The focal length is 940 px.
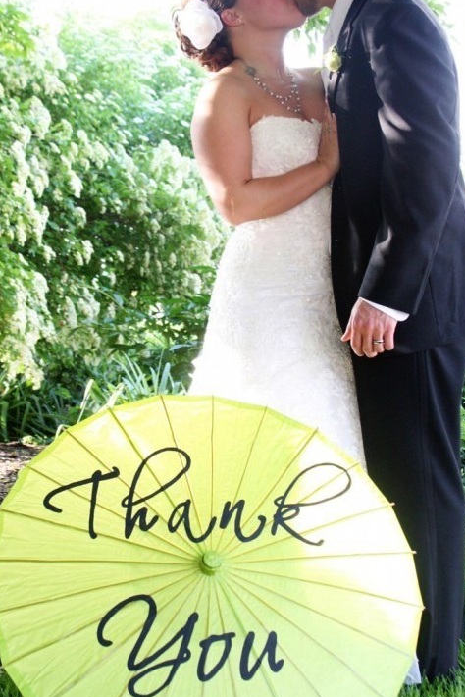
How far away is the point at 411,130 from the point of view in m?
2.40

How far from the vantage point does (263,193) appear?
2.73 meters

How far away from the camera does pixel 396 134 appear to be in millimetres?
2419

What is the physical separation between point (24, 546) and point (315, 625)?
26.9 inches

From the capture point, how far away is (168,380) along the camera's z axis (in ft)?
19.1

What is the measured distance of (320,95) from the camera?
9.86ft

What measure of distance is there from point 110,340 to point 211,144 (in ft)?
14.8

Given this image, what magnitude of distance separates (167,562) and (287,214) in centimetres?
114

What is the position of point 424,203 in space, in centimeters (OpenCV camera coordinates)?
(49, -37, 241)

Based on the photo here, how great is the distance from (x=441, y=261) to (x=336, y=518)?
79cm

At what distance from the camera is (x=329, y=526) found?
2.24 m

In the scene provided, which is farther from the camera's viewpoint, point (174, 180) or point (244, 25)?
point (174, 180)

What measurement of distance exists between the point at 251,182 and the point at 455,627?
54.6 inches

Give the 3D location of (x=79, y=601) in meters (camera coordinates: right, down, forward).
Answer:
(-0.34, 0.57, 2.13)

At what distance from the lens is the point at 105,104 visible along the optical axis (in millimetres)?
8421

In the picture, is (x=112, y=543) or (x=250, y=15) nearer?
(x=112, y=543)

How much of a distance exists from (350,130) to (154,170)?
18.5ft

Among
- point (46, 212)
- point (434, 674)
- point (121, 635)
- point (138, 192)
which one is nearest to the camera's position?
point (121, 635)

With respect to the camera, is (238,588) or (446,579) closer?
(238,588)

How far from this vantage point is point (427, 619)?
2602 millimetres

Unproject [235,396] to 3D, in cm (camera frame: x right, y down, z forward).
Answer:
(1, 14, 280)

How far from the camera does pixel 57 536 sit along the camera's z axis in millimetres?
2170

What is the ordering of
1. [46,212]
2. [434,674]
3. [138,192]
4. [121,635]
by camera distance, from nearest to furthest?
[121,635]
[434,674]
[46,212]
[138,192]
